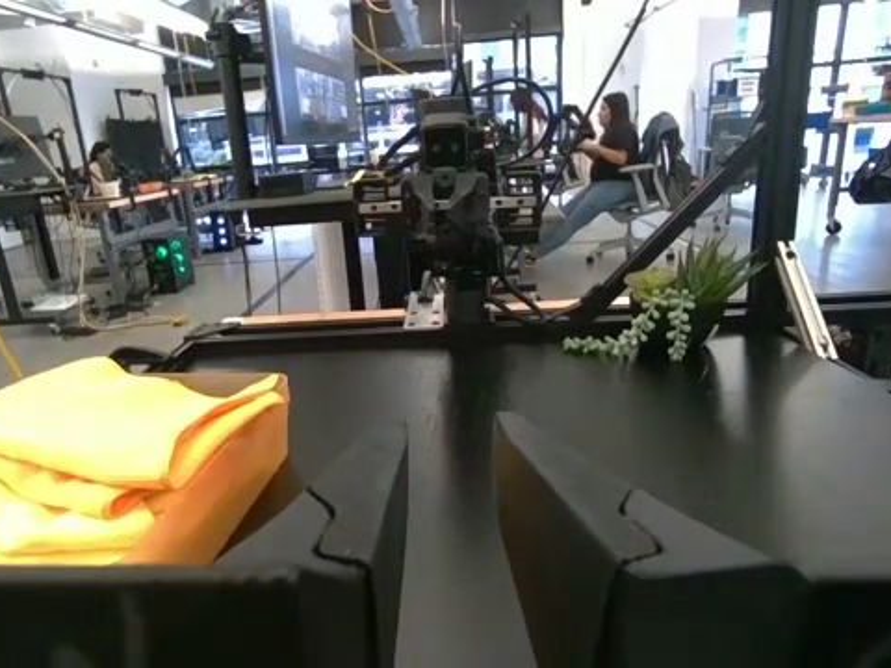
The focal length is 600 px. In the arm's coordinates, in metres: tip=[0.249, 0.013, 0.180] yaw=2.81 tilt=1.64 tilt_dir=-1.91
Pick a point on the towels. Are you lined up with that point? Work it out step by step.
Towels: at (77, 455)
Where the gripper would land, going straight down: below the picture
Error right in the picture ~ -0.202 m
Error up in the picture ~ 0.209 m
Picture right, in the arm's axes = (cos(yaw), sin(yaw)) = (cos(2.81), sin(2.81)) = (-0.946, 0.326)
Picture up, in the arm's axes = (-sin(yaw), cos(yaw)) = (-0.326, -0.946)
Move = error right * picture right + error up * picture up = -0.202 * (-0.946, 0.326) + 0.209 * (-0.326, -0.946) = (0.123, -0.264) m
Target = tip + move = (0.249, 0.013) + (0.123, -0.264) = (0.372, -0.251) m
Length of the move = sqrt(0.123**2 + (-0.264)**2) = 0.291 m
Lined up (within 0.02 m)? 0.291 >= 0.02, so no
